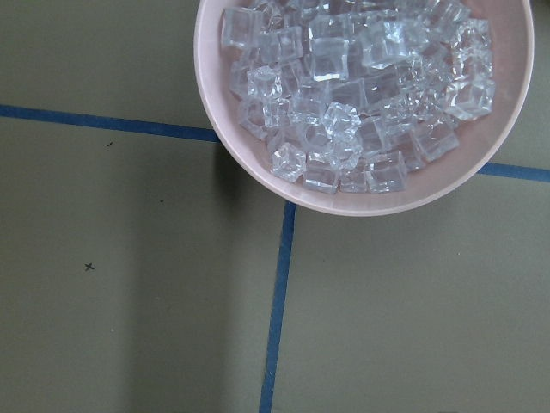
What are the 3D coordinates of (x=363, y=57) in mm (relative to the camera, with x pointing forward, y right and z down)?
(269, 60, -100)

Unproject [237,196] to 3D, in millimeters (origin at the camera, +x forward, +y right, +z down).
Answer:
(345, -33, -7)

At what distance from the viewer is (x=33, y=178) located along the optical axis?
0.349 meters

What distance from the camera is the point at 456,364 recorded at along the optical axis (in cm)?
34.6

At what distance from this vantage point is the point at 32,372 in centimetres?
35.7

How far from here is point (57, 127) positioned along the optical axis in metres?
0.347

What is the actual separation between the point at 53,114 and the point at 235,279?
0.703 ft

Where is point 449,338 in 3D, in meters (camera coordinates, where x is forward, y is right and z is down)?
(0.345, 0.150, 0.116)

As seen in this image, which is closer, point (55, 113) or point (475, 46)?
point (475, 46)

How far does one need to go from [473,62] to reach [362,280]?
0.616ft

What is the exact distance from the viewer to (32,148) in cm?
34.8

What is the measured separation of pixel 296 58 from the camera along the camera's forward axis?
0.889 ft

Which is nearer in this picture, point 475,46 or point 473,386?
point 475,46

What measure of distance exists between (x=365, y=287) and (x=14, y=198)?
319mm

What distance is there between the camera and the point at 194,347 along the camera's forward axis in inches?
13.84

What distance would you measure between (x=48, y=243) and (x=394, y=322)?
0.312 metres

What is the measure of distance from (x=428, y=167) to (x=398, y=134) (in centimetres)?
3.1

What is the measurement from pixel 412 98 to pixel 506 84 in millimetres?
58

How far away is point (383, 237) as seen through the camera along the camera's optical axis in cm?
34.3

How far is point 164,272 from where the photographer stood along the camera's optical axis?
35.0 centimetres
